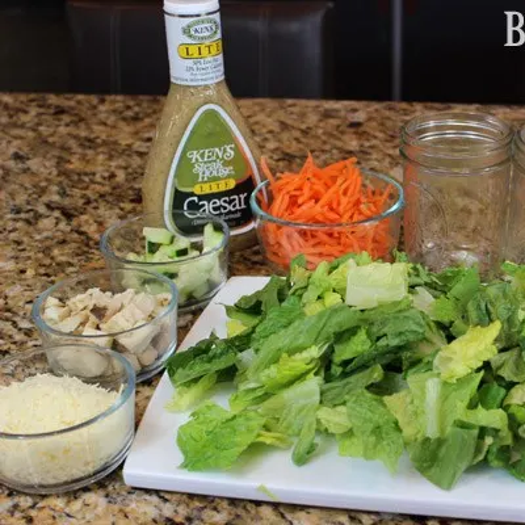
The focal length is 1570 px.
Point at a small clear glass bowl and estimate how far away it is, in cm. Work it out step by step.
Position in the image: (328, 234)
Opposite edges: (259, 239), (400, 218)
Span in the image = √((400 - 259)² + (239 - 218)²) = 143 px
Actual span ≈ 10.0 cm
Depth = focal length × actual span / span in the image = 1570 × 10.0 / 143 = 109.8 cm
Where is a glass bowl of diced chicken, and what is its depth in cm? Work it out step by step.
Position in the image: (113, 315)
Opposite edges: (33, 303), (176, 326)
Span in the image = √((176 - 33)² + (326 - 303)²) = 145 px
Actual span ≈ 9.4 cm
Depth = focal length × actual span / span in the image = 1570 × 9.4 / 145 = 101.8 cm
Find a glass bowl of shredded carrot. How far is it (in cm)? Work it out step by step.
Position in the image: (327, 213)
Opposite edges: (255, 217), (403, 208)
Span in the image = √((403 - 255)² + (217 - 208)²) = 148 px
Actual span ≈ 10.5 cm
Depth = focal length × actual span / span in the image = 1570 × 10.5 / 148 = 111.4 cm
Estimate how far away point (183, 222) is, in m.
1.12
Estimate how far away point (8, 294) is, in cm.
111.1
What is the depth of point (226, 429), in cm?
92.6
